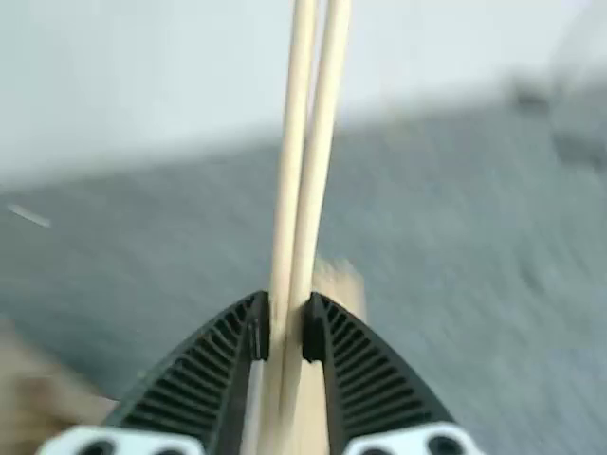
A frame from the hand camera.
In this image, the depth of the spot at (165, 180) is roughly 18in.
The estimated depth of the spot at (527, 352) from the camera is 13in.
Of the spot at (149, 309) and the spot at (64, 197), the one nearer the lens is the spot at (149, 309).
